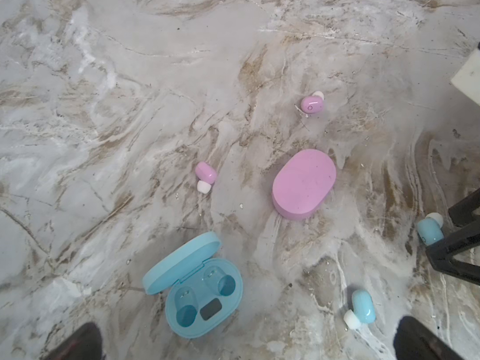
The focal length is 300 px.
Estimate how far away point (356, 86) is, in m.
0.309
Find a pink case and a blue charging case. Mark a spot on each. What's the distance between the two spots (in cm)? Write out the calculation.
Pink case: pixel (303, 182), depth ≈ 23.9 cm
Blue charging case: pixel (203, 278), depth ≈ 22.2 cm
Gap across the image ≈ 10.2 cm
Depth gap = 23.9 - 22.2 = 1.7 cm
Distance = √(gap across the image² + depth gap²) = √(10.2² + 1.7²) = 10.3 cm
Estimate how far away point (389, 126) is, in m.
0.287
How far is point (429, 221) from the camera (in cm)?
23.6
